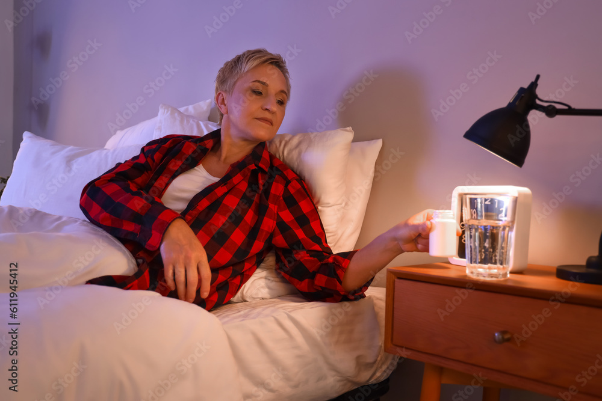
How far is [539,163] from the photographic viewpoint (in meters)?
1.11

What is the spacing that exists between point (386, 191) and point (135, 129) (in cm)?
118

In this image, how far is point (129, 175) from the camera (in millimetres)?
1308

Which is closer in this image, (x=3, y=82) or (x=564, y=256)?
(x=564, y=256)

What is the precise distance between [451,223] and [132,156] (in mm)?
1111

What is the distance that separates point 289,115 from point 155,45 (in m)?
1.06

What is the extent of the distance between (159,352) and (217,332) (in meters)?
0.11

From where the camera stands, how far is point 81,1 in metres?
2.97

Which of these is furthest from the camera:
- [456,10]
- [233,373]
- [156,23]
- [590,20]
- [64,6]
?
[64,6]

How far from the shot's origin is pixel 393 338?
95cm

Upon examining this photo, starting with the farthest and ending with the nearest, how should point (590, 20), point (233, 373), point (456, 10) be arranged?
point (456, 10) > point (590, 20) > point (233, 373)

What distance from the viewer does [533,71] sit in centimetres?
112

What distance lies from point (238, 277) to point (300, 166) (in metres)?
0.39

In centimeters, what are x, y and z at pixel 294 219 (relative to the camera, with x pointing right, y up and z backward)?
(-2, -5, -127)

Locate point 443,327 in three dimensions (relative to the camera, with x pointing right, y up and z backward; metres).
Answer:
(0.27, -0.24, -0.86)

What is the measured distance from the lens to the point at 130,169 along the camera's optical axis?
4.33ft

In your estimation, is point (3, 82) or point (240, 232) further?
point (3, 82)

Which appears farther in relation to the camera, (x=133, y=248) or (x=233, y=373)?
(x=133, y=248)

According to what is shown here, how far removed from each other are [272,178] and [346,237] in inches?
11.2

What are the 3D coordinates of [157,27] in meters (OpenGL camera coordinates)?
(-0.74, 0.90, -2.37)

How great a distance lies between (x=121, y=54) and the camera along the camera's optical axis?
8.65ft

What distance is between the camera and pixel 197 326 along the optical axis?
836 mm

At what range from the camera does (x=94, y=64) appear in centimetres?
287
